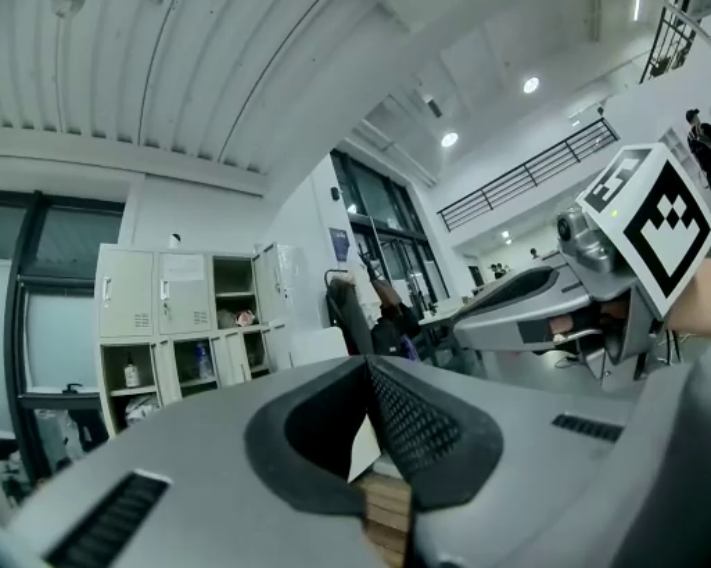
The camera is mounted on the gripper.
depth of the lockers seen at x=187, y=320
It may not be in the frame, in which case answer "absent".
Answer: roughly 0.94 meters
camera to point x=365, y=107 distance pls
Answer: roughly 1.28 meters
